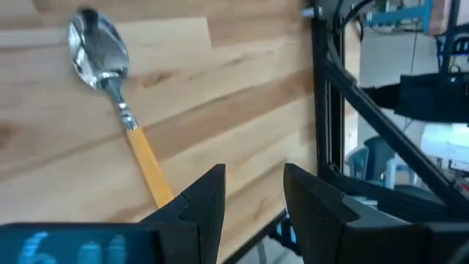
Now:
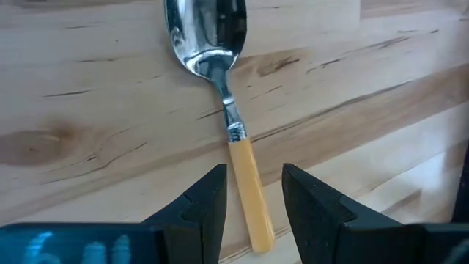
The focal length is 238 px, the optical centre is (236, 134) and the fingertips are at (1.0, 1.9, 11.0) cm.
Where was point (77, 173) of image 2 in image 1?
[15, 159]
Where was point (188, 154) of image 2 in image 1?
[98, 141]
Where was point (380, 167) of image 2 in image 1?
[251, 144]
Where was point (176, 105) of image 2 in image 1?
[85, 109]
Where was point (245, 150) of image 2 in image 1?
[140, 137]
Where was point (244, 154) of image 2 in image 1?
[140, 140]
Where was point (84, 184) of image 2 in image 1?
[21, 166]
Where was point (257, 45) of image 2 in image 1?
[140, 68]
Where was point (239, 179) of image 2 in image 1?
[137, 157]
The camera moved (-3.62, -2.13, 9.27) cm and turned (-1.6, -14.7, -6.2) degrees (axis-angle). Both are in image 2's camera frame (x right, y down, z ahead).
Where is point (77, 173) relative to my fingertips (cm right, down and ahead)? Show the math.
In image 1: (15, 159)
Lens distortion: small
Corrected for the turn = (15, 159) rotated by (1.6, 14.7, 6.2) degrees = (108, 132)
Shift in y = 132 − 173 = -41 px
Pixels from centre = 132 − 134 = -2 px
Depth = (focal length × move down − pixels from centre × move ahead) ÷ shift = (238 × (-2.13) − (-2) × 9.27) ÷ (-41) = (-506.94 − (-18.54)) ÷ (-41) = -488.4 ÷ (-41) = 11.9 cm
Right of the camera = (x − centre x) × depth ÷ focal length = (77 − 236) × 11.9 ÷ 238 = -8.0 cm
Down from the camera = (y − centre y) × depth ÷ focal length = (173 − 134) × 11.9 ÷ 238 = 2.0 cm
From the fingertips = (right, down, depth) − fingertips = (-8.0, 2.0, 11.9) − (1.0, 1.9, 11.0) = (-9.0, 0.1, 0.9) cm
Between the fingers? no
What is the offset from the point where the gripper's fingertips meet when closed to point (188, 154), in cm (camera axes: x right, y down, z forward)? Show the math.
In image 1: (98, 141)
Lens distortion: small
Corrected for the turn = (98, 141) rotated by (1.6, 14.7, 6.2) degrees = (171, 124)
Shift in y = 124 − 154 = -30 px
Pixels from centre = 124 − 134 = -10 px
Depth = (focal length × move down − pixels from centre × move ahead) ÷ shift = (238 × (-2.13) − (-10) × 9.27) ÷ (-30) = (-506.94 − (-92.7)) ÷ (-30) = -414.24 ÷ (-30) = 13.8 cm
Right of the camera = (x − centre x) × depth ÷ focal length = (188 − 236) × 13.8 ÷ 238 = -2.8 cm
Down from the camera = (y − centre y) × depth ÷ focal length = (154 − 134) × 13.8 ÷ 238 = 1.2 cm
From the fingertips = (right, down, depth) − fingertips = (-2.8, 1.2, 13.8) − (1.0, 1.9, 11.0) = (-3.8, -0.7, 2.8) cm
Between the fingers? no
